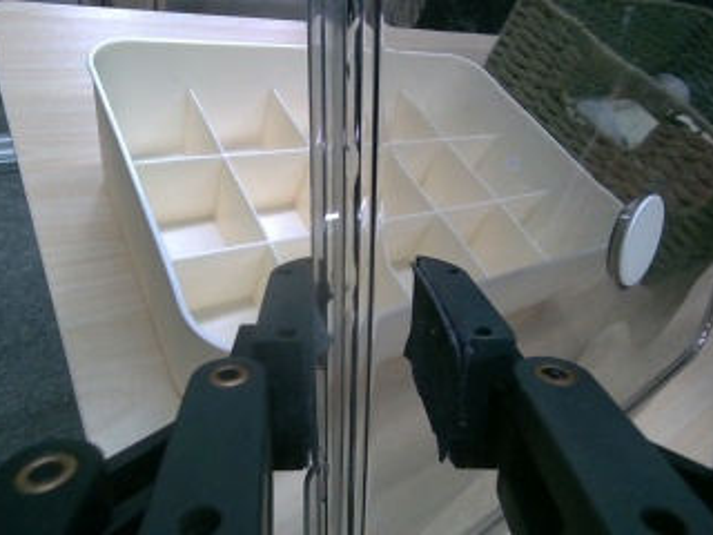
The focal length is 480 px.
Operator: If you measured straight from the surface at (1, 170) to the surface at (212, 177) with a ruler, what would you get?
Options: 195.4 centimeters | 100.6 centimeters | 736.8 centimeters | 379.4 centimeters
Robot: 100.6 centimeters
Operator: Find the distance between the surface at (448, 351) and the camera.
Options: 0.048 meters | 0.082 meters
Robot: 0.082 meters
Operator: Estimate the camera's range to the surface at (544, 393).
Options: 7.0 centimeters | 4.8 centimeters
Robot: 7.0 centimeters
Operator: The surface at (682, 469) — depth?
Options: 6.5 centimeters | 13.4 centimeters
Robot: 6.5 centimeters
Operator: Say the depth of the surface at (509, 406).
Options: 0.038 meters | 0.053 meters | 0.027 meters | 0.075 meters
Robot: 0.075 meters
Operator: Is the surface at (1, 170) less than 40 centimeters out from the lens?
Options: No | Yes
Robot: No
